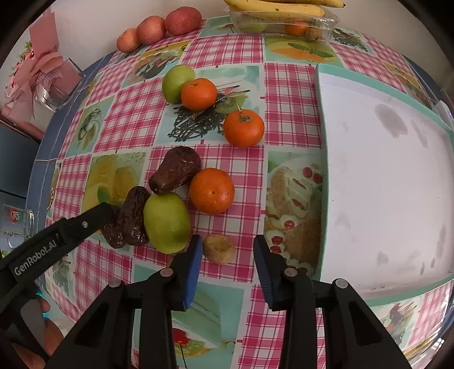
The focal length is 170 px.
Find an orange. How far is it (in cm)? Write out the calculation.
Pixel: (212, 190)
Edges: (190, 183), (233, 198)
Apparent size = sqrt((233 - 190)^2 + (198 - 183)^2) = 46 px
Actual size: about 3.5 cm
Distance = focal length * actual size / apparent size = 170 * 3.5 / 46 = 12.9 cm
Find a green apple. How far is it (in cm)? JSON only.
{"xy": [180, 75], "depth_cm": 15.8}
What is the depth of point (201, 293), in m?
0.137
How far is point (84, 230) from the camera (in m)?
0.096
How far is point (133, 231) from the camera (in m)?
0.127
